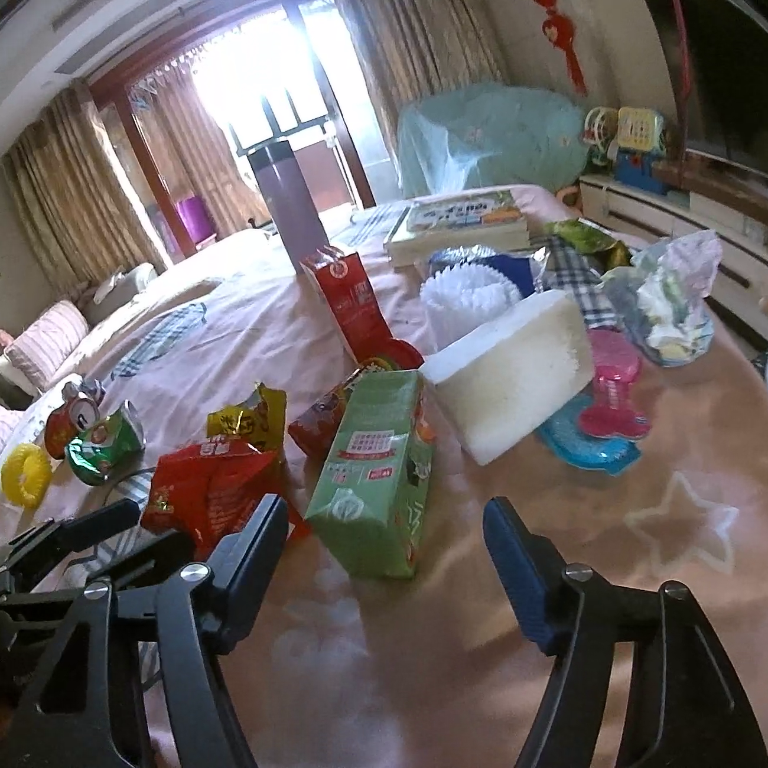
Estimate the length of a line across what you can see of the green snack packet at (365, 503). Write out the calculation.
Real size ≈ 8.9 cm
Edges: (355, 576), (386, 371)
Apparent size = √((386 − 355)² + (576 − 371)²) = 207 px
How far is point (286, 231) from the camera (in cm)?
43.9
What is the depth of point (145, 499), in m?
0.21
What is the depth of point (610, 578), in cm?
10.2
